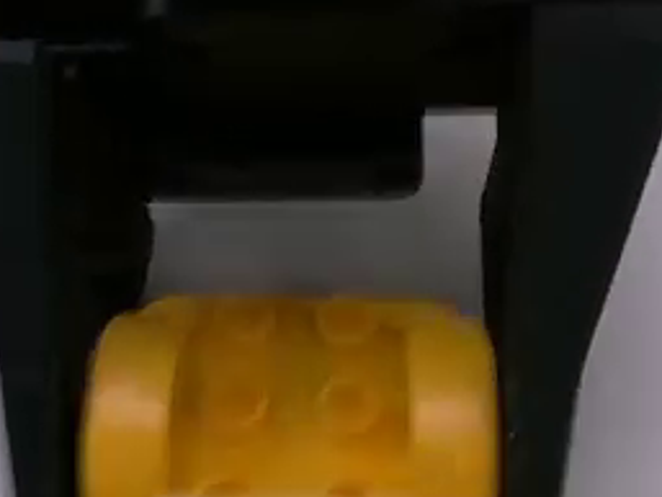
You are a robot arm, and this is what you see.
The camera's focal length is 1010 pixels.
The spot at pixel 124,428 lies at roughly 13 cm from the camera.
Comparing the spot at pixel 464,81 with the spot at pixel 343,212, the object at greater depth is the spot at pixel 343,212.
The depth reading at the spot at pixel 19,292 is 13 cm.
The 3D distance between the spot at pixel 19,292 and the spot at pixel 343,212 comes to 8 cm.
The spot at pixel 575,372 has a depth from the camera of 13 cm.
